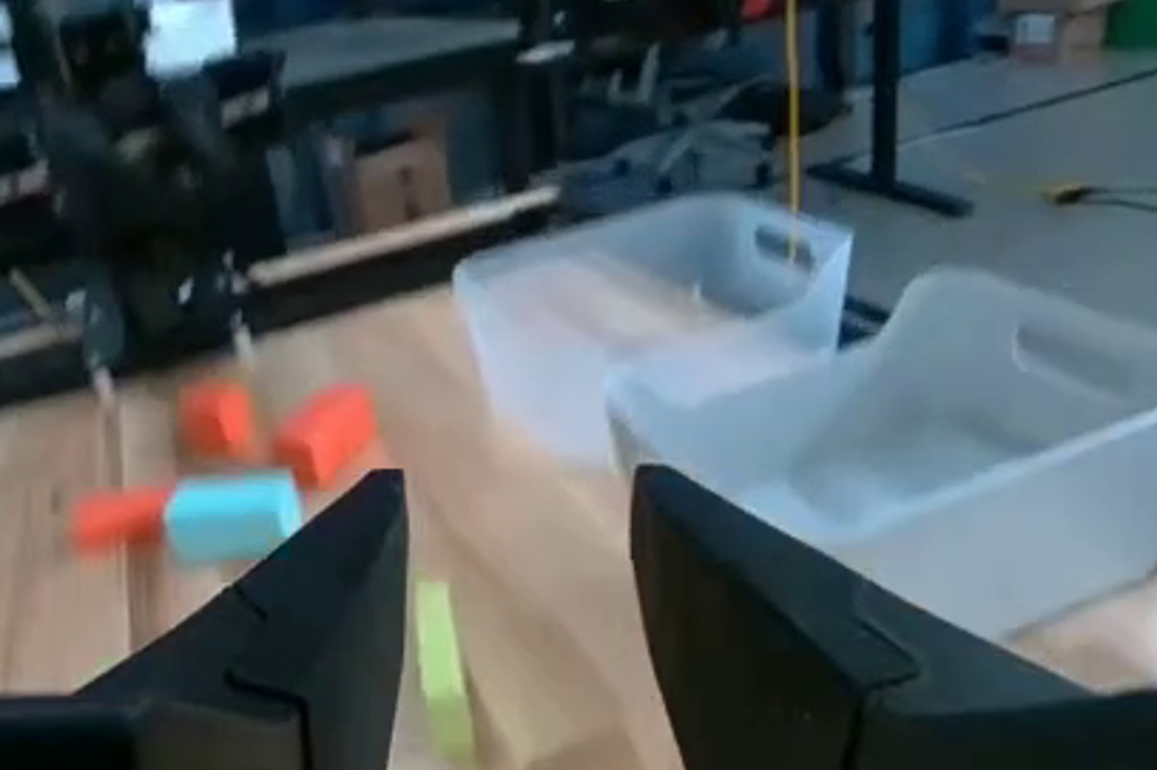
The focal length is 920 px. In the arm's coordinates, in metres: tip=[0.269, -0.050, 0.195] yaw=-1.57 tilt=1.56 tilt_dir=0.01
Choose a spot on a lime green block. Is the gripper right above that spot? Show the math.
Lime green block: at (436, 629)
Spot straight below the gripper: below the image
Error right in the image ≈ -0.044 m
Error up in the image ≈ 0.192 m
Image right, in the arm's axes = (cos(yaw), sin(yaw)) = (cos(-1.57), sin(-1.57)) = (0.001, -1.000)
Image up, in the arm's axes = (-sin(yaw), cos(yaw)) = (1.000, 0.001)
Move = error right × image right + error up × image up = -0.044 × (0.001, -1.000) + 0.192 × (1.000, 0.001) = (0.192, 0.044) m
New position = tip + move = (0.269, -0.050) + (0.192, 0.044) = (0.461, -0.006) m
Length of the move = √(0.192² + 0.044²) = 0.197 m
Lined up (within 0.02 m)? 0.197 ≥ 0.02, so no
